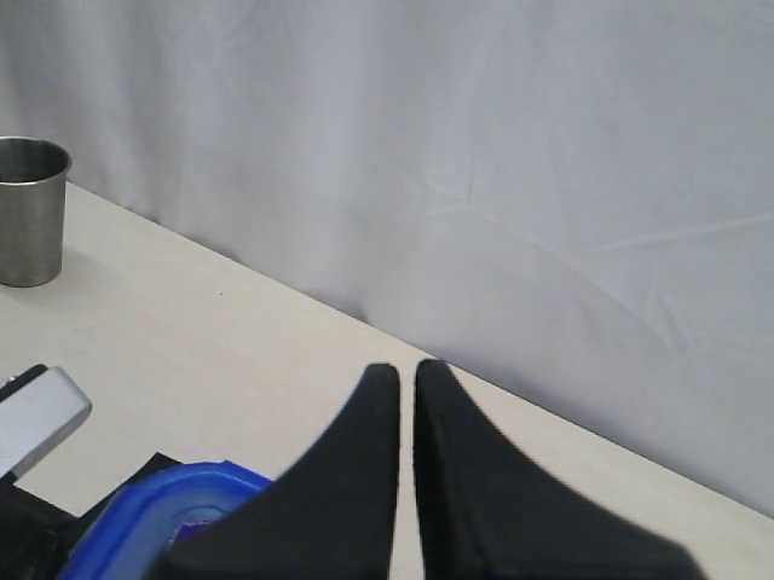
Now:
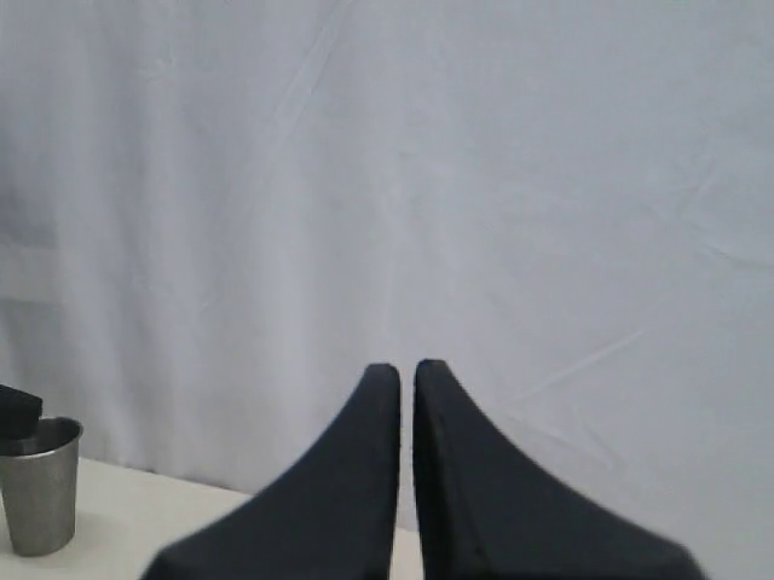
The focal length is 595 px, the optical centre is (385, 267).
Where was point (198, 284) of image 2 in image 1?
[229, 11]
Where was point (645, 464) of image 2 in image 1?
[710, 356]
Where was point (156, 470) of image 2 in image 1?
[159, 221]
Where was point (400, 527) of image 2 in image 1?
[412, 345]
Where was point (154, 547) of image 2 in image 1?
[146, 307]
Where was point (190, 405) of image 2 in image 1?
[203, 160]
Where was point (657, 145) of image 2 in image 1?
out of view
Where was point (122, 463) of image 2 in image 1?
[124, 203]
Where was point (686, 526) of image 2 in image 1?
[726, 426]
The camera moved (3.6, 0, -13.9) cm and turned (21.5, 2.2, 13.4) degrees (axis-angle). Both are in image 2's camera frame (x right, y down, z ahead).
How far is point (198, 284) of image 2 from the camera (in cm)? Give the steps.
In image 1: (229, 11)
Lens distortion: small
Corrected for the turn = (229, 11) rotated by (-21.5, -2.2, -13.4) degrees = (190, 287)
Shift in x = 190 - 198 = -8 px, too small to triangulate
Depth ≈ 75.3 cm
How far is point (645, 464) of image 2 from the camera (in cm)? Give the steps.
In image 1: (710, 356)
Lens distortion: small
Corrected for the turn = (710, 356) rotated by (-21.5, -2.2, -13.4) degrees = (755, 515)
Shift in x = 755 - 645 = 110 px
Pixels from centre = 755 - 385 = 370 px
Depth = (focal length · move right - pixels from centre · move ahead) / shift = (595 · 3.6 - 370 · (-13.9)) / 110 = (2142 - (-5143)) / 110 = 7285 / 110 = 66.2 cm
